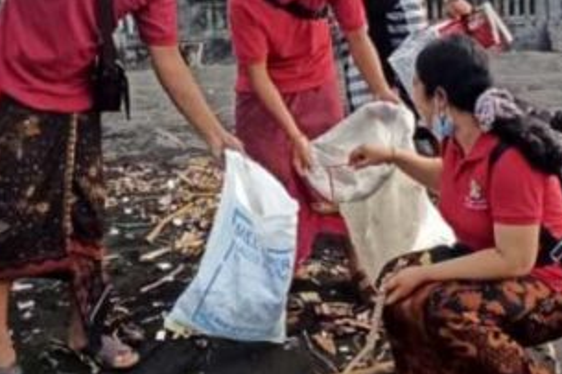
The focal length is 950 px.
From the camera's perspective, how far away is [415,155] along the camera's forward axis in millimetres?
3068

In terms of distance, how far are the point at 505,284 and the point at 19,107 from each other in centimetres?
155

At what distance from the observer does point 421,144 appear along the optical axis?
3563 mm

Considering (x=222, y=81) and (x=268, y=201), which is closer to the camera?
(x=268, y=201)

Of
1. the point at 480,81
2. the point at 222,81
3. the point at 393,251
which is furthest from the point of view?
the point at 222,81

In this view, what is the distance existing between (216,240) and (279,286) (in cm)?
24

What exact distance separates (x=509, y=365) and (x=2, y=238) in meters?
1.58

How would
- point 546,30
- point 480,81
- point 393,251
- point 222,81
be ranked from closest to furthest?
point 480,81 < point 393,251 < point 222,81 < point 546,30

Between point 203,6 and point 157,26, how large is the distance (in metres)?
14.2

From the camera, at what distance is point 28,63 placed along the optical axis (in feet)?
9.59

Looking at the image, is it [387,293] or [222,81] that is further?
[222,81]

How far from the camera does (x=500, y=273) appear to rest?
8.17 ft

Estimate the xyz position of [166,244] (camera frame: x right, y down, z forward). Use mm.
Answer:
(-562, 280, 4741)

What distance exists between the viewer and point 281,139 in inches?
139

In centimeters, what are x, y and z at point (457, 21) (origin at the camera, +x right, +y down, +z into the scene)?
(73, -68, 384)

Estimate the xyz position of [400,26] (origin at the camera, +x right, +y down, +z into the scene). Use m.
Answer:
(0.52, -0.70, 4.08)

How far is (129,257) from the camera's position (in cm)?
457

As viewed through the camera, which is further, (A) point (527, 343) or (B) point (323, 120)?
(B) point (323, 120)

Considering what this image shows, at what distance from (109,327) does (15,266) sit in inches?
25.9

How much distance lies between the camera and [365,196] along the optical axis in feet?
10.9

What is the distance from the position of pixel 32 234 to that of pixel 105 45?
0.64 meters

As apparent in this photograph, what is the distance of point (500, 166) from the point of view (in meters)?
2.44

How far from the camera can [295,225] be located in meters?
2.91
